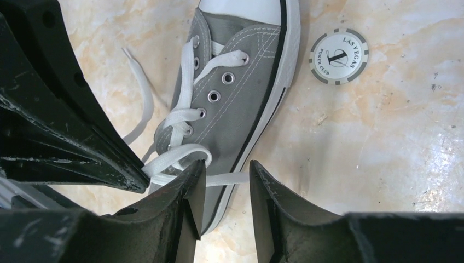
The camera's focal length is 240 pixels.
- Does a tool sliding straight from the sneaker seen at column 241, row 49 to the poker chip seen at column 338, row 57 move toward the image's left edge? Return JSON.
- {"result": "no"}
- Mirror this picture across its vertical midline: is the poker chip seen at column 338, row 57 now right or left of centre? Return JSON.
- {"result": "left"}
